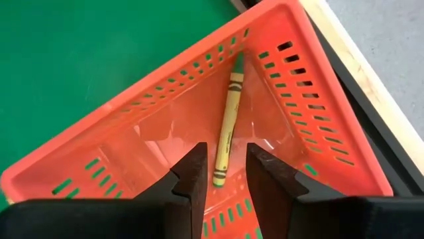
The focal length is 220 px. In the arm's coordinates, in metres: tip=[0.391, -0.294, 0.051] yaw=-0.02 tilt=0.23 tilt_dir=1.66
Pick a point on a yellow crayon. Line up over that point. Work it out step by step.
Yellow crayon: at (226, 128)
Spot straight below the gripper: (226, 138)
Offset right in the picture ~ 0.000 m
Offset up in the picture ~ 0.007 m
Picture right, in the arm's axes = (cos(yaw), sin(yaw)) = (cos(-0.02), sin(-0.02)) = (1.000, -0.020)
Picture up, in the arm's axes = (-sin(yaw), cos(yaw)) = (0.020, 1.000)
Move = offset right * picture right + offset up * picture up = 0.000 * (1.000, -0.020) + 0.007 * (0.020, 1.000) = (0.000, 0.007) m
Target = tip + move = (0.391, -0.294) + (0.000, 0.007) = (0.391, -0.287) m
Length of the move = sqrt(0.000**2 + 0.007**2) = 0.007 m
Lined up before the move (within 0.02 m)? 0.007 < 0.02, so yes
